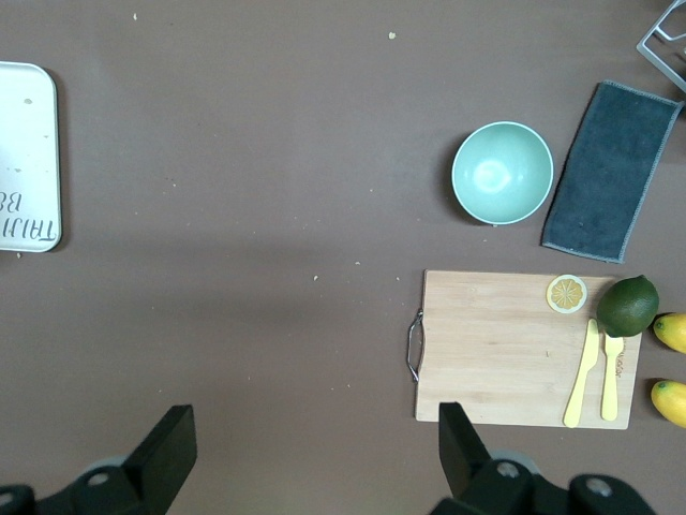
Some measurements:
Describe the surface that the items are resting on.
The items are on a plain grey-brown surface with small specks scattered across it.
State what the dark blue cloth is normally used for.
Wiping or drying things
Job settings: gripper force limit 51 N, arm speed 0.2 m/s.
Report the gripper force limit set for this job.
The gripper force limit is 51 N.
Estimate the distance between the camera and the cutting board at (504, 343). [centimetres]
61.8
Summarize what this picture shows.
A top-down view shows a wooden board with a lemon slice, a green fruit and pale yellow cutlery, with a teal bowl, a dark blue cloth, two lemons and a white tray around it, and black gripper parts at the bottom edge.
